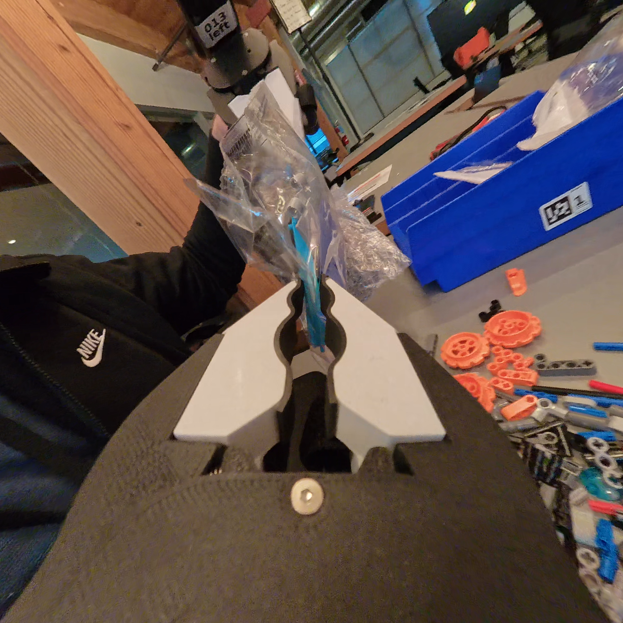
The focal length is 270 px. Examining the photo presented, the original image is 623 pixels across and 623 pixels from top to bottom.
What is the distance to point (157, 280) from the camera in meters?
0.42

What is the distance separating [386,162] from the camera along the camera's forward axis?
3.921ft

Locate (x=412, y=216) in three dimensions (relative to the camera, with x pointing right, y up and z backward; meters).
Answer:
(0.173, 0.163, -0.465)

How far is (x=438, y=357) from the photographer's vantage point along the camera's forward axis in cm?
26.9

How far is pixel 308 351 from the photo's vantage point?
43.3cm

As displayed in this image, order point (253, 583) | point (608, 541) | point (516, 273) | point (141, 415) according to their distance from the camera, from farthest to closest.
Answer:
point (516, 273) > point (608, 541) > point (141, 415) > point (253, 583)

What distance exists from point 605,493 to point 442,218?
0.23 metres

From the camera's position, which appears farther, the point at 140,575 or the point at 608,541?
the point at 608,541

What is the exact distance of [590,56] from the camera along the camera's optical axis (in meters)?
0.29

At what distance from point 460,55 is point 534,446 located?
563.4cm

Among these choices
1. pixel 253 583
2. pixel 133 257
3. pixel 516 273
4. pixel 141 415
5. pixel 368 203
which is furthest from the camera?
pixel 368 203

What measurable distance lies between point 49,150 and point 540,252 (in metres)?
0.81

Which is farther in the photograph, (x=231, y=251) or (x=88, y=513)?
(x=231, y=251)

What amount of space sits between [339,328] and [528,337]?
20.3cm

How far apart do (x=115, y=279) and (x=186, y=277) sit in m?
0.10

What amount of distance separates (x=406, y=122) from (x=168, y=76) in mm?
3599

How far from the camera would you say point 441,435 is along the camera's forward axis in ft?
0.21

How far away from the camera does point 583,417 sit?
0.16 meters

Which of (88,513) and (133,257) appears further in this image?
(133,257)

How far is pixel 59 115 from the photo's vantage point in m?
0.48

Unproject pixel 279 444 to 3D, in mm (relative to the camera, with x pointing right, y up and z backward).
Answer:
(-32, -135, -283)

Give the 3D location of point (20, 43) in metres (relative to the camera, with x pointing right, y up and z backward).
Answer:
(-0.468, 0.432, -0.432)

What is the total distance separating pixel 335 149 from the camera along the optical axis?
4198 millimetres
